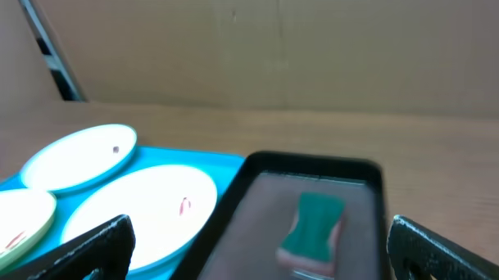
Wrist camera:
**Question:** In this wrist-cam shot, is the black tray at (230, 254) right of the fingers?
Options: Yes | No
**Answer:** No

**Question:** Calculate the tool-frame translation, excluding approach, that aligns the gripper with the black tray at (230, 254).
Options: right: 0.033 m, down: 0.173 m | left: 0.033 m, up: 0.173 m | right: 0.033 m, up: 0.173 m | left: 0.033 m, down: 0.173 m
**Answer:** left: 0.033 m, down: 0.173 m

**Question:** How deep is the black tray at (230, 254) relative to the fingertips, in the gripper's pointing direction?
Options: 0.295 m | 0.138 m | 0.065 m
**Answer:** 0.138 m

